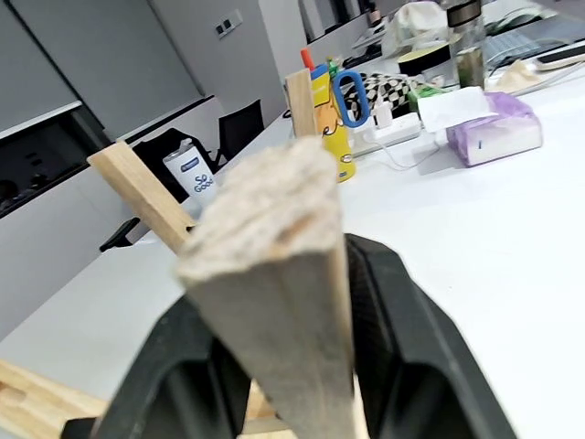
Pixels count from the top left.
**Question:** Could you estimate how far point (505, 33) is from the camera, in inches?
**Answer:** 34.5 inches

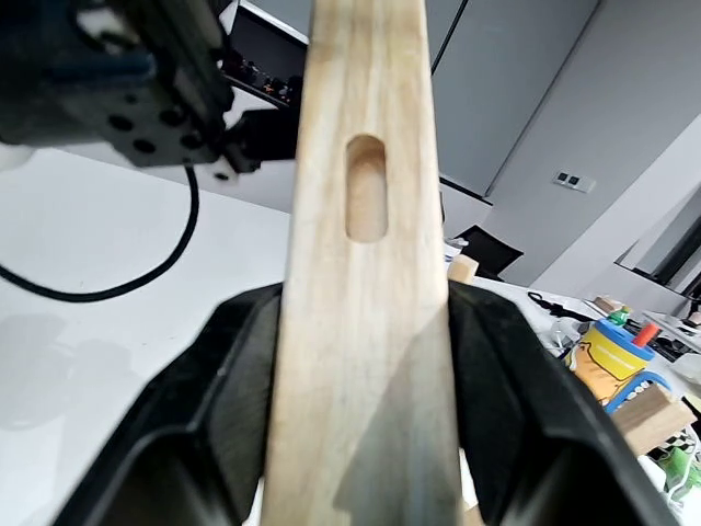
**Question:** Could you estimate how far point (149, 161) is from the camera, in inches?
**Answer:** 4.9 inches

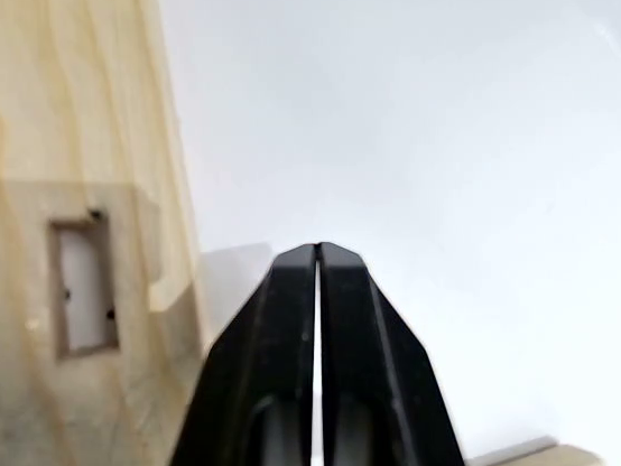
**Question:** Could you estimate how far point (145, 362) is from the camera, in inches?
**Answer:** 3.5 inches

